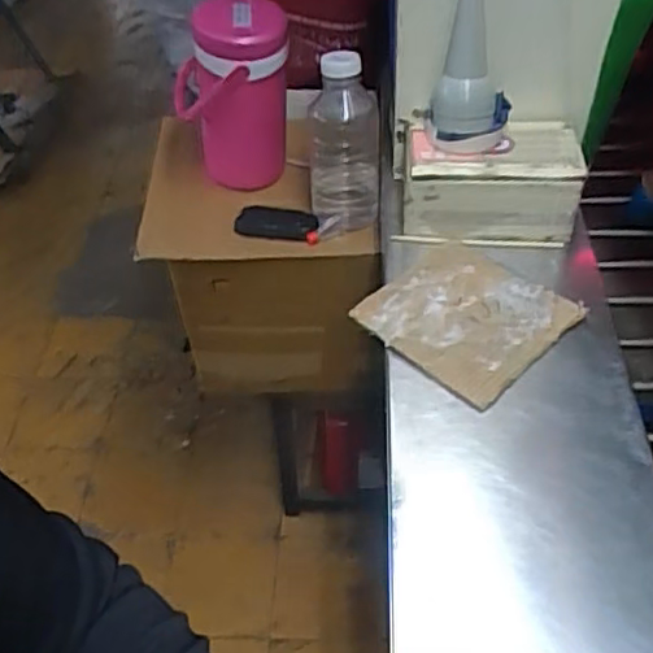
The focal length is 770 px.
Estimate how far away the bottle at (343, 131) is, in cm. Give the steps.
Endpoints: (343, 50), (343, 232)
Actual span ≈ 23.4 cm
Span in pixels = 232 - 50 = 182 px
Distance from the camera = focal length · actual span / span in pixels = 770 · 23.4 / 182 = 99.0 cm
